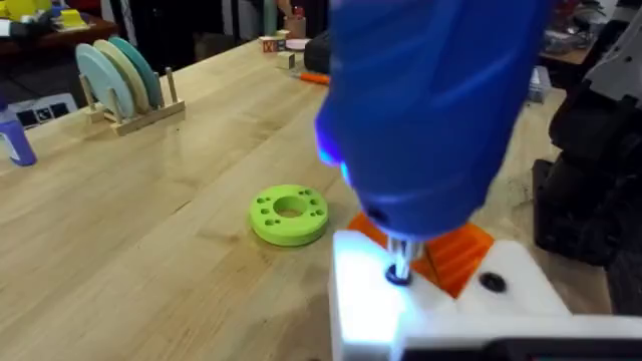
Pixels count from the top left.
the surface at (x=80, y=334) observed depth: 11.7 inches.
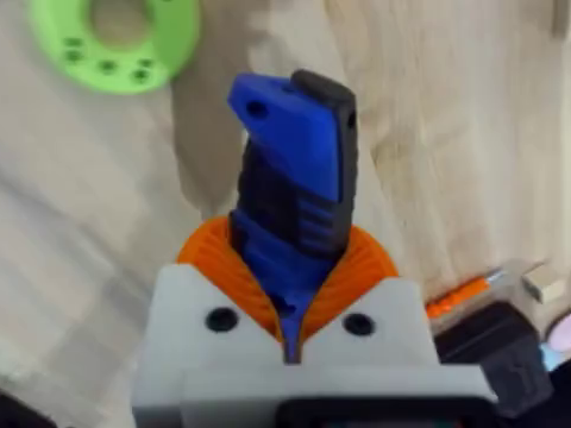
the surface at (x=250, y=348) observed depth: 5.0 inches.
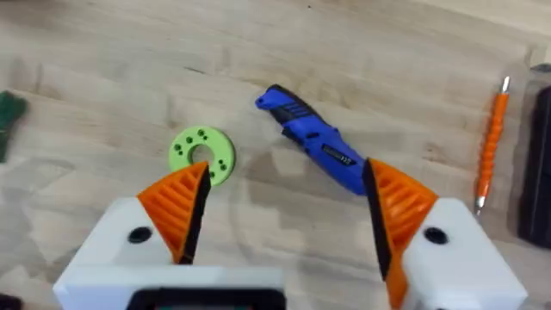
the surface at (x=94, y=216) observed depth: 17.9 inches.
